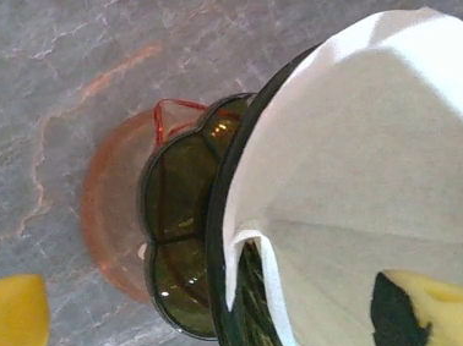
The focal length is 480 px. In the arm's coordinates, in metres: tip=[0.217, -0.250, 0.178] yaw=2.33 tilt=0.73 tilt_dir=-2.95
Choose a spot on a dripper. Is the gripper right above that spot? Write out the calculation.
Dripper: pixel (184, 229)
Spot straight below the gripper: (208, 296)
Gap right in the image: about 0.025 m, ignoring height (the point only appears left of the landing spot because of the viewpoint)
Gap up in the image: about 0.007 m
Image right, in the arm's axes = (cos(yaw), sin(yaw)) = (cos(2.33), sin(2.33)) = (-0.688, 0.725)
Image up, in the arm's axes = (-sin(yaw), cos(yaw)) = (-0.725, -0.688)
Move = gap right * image right + gap up * image up = 0.025 * (-0.688, 0.725) + 0.007 * (-0.725, -0.688) = (-0.022, 0.013) m
New position = tip + move = (0.217, -0.250) + (-0.022, 0.013) = (0.195, -0.237) m
Distance to move = sqrt((-0.022)^2 + 0.013^2) = 0.026 m
Lined up (within 0.02 m)? 0.026 >= 0.02, so no
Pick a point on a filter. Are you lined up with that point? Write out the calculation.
Filter: pixel (391, 142)
Spot straight below the gripper: (208, 296)
Gap right in the image: about 0.071 m
Gap up in the image: about 0.034 m
Image right, in the arm's axes = (cos(yaw), sin(yaw)) = (cos(2.33), sin(2.33)) = (-0.688, 0.725)
Image up, in the arm's axes = (-sin(yaw), cos(yaw)) = (-0.725, -0.688)
Move = gap right * image right + gap up * image up = 0.071 * (-0.688, 0.725) + 0.034 * (-0.725, -0.688) = (-0.073, 0.028) m
New position = tip + move = (0.217, -0.250) + (-0.073, 0.028) = (0.144, -0.222) m
Distance to move = sqrt((-0.073)^2 + 0.028^2) = 0.078 m
Lined up (within 0.02 m)? 0.078 >= 0.02, so no
